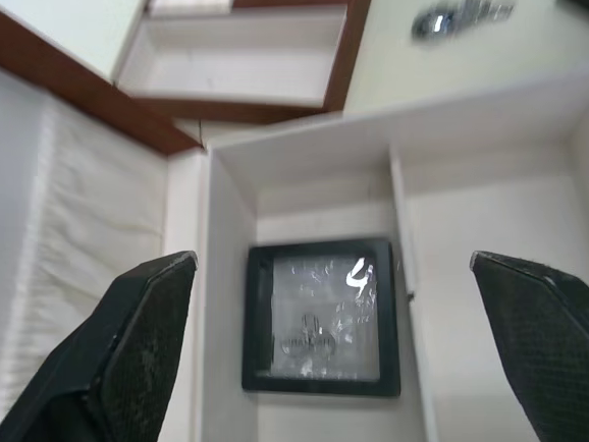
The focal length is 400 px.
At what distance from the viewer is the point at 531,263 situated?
0.270ft

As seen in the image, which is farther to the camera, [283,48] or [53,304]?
[283,48]

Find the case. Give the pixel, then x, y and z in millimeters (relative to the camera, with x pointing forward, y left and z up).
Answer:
(321, 315), at (192, -13, -45)

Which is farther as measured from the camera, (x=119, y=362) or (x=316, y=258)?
(x=316, y=258)

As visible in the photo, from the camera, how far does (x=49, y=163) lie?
0.15 metres

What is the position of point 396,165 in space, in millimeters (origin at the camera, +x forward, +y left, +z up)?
(185, -47, 26)

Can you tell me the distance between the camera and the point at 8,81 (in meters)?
0.14

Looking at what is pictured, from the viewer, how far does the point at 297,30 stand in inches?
9.64

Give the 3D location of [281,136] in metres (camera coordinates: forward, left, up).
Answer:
(0.184, 0.006, 0.038)

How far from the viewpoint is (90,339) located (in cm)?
6.2

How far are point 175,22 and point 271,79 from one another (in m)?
0.09

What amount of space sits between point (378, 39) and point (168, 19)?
144mm

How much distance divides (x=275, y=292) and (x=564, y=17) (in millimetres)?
215

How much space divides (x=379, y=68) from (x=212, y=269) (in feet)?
0.52

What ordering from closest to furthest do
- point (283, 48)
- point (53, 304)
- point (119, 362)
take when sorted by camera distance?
1. point (119, 362)
2. point (53, 304)
3. point (283, 48)

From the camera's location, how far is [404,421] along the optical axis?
0.562ft

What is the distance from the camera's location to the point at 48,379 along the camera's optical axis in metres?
0.06

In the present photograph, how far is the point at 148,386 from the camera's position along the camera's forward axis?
71 millimetres
